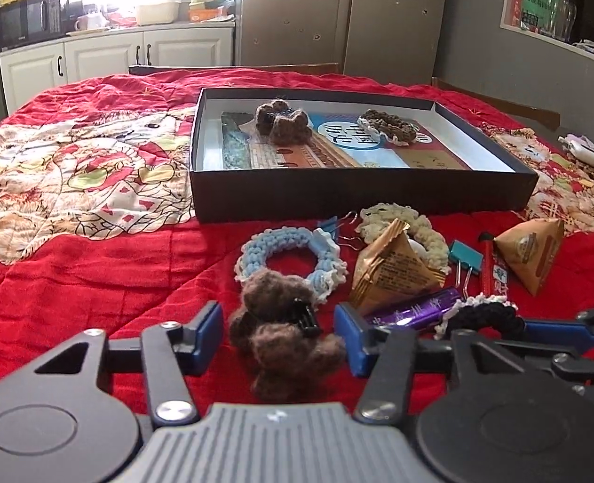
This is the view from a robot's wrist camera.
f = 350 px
Say whether the brown fuzzy hair clip at column 282, row 340 sits closer to the lens than the brown scrunchie at column 388, row 126 does.
Options: No | Yes
Yes
The blue scrunchie at column 287, row 260 and the black shallow box at column 357, row 199: distance?
Options: 38 mm | 20 mm | 146 mm | 75 mm
75 mm
Straight-line distance, the brown fuzzy hair clip at column 282, row 340 to the brown scrunchie at column 388, row 126?
Options: 591 mm | 305 mm
305 mm
Give the depth of the blue scrunchie at column 287, row 260 relative to the camera.
Options: 128 mm | 219 mm
219 mm
